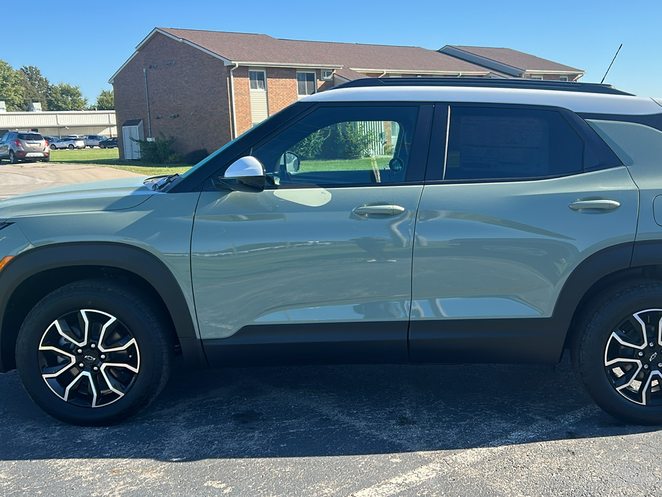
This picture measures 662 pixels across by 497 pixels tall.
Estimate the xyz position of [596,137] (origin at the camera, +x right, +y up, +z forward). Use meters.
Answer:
(1.47, 0.61, 3.56)

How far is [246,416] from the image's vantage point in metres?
3.91

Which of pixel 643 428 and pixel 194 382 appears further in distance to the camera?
pixel 194 382

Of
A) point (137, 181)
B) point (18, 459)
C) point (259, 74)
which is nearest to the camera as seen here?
point (18, 459)

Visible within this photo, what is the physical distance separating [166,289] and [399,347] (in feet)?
4.26

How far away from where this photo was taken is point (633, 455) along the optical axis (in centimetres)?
327

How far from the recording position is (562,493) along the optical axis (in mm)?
2949

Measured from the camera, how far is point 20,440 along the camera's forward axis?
12.2 ft

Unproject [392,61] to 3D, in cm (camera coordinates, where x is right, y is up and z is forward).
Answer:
(366, 1109, 3894)

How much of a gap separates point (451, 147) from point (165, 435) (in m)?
2.24

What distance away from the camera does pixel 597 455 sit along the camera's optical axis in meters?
3.29

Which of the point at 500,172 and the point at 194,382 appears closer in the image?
the point at 500,172

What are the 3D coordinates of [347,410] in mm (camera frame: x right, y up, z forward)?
(98, -967, 3945)

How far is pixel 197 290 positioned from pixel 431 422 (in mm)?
1508

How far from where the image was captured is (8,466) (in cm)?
344

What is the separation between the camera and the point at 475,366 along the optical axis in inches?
183

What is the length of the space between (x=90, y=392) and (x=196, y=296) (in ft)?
2.76

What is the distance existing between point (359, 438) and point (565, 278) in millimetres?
1408

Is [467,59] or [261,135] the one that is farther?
[467,59]

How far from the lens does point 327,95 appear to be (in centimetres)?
375

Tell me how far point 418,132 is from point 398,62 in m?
37.0

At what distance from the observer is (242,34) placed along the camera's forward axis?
37915 millimetres

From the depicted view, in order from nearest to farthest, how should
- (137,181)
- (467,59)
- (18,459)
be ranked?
(18,459), (137,181), (467,59)
